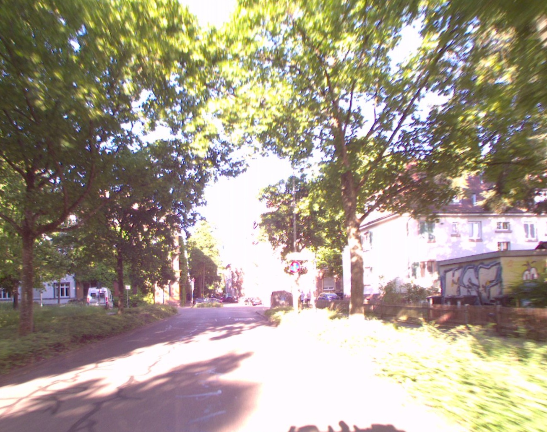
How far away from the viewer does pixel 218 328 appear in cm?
1910

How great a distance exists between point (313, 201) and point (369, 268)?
2210cm

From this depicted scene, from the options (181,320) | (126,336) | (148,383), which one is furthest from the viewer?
(181,320)

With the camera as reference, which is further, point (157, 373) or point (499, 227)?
point (499, 227)

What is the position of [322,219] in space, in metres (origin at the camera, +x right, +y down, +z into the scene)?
(2.55, 0.29, 23.50)

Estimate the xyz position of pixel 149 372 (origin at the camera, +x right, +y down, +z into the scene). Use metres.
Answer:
(-2.58, 3.16, 7.75)

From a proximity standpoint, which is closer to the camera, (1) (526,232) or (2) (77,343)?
(2) (77,343)

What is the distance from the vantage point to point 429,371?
5.88m

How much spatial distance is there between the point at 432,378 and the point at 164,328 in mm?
16889

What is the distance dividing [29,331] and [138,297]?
44319 millimetres

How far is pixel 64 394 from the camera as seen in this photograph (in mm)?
6009

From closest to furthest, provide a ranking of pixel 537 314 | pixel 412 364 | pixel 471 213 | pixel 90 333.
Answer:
pixel 412 364 < pixel 537 314 < pixel 90 333 < pixel 471 213

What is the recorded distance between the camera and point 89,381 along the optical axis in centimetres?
705

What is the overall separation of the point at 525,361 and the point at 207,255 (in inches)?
2946

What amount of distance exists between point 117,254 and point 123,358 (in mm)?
15178

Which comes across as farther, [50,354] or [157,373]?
[50,354]

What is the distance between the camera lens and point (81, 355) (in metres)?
10.8

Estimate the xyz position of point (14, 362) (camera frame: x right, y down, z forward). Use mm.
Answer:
(-5860, 3193, 8116)

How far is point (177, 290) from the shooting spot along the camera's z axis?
187 ft

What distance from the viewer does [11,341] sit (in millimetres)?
9550

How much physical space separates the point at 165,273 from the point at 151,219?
412 inches

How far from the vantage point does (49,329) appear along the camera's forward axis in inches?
462

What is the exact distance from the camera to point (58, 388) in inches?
256
